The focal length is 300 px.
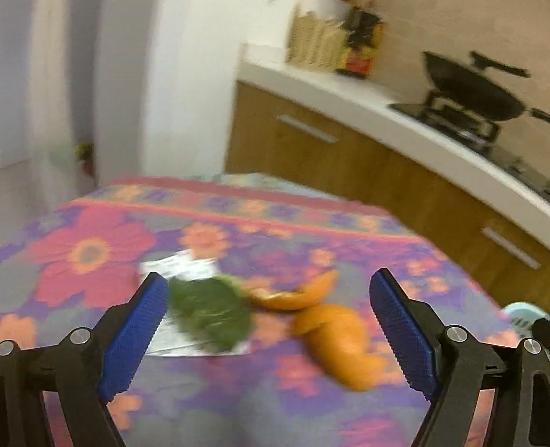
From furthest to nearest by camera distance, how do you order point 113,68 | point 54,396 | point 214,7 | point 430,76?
point 430,76 → point 113,68 → point 214,7 → point 54,396

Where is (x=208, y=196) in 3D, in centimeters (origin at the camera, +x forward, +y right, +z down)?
(35.0, -8.0, -3.2)

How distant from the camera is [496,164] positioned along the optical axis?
1.479 feet

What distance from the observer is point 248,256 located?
0.289 m

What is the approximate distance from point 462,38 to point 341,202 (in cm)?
86.3

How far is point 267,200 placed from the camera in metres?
0.369

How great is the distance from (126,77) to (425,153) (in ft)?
2.000

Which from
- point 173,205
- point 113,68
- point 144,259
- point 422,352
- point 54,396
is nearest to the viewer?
point 422,352

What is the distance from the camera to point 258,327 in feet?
0.750

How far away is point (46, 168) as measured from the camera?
65.4cm

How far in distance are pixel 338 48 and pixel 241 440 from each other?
905 mm

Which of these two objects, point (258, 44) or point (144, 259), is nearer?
point (144, 259)

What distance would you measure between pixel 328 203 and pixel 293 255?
12.0cm

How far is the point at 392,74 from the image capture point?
921 millimetres

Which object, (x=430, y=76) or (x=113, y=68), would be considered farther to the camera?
(x=430, y=76)

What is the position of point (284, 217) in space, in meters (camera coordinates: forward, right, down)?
(0.351, 0.011, -0.007)

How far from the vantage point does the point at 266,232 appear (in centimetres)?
32.3

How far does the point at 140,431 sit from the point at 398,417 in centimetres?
18.6

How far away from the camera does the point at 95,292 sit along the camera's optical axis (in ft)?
0.694

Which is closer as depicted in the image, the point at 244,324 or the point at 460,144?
the point at 244,324

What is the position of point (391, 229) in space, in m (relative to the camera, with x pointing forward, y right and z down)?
(0.377, 0.157, 0.010)

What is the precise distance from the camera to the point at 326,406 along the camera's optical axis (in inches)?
7.25

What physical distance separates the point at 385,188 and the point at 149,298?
1.707ft
